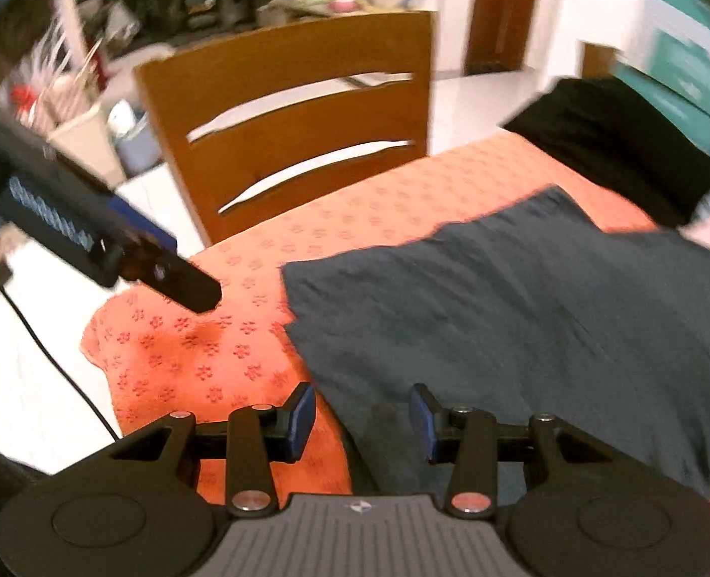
How much distance separates the camera from pixel column 618, row 188?
(A) 14 in
(B) 9 in
Answer: A
Which one is more in the foreground, pixel column 531, row 58 or pixel column 465, row 153?
(A) pixel column 531, row 58
(B) pixel column 465, row 153
Answer: B
How far off is pixel column 278, row 289 from pixel column 465, row 153?
(A) 1 in
(B) 5 in
(C) 10 in
(D) 2 in
Answer: C
Estimate how far from the lens pixel column 590, row 147 is.
(A) 14 in
(B) 6 in
(C) 9 in
Answer: A
Compute the depth of pixel column 278, row 289 in camera coordinates.
(A) 5 in
(B) 10 in
Answer: B
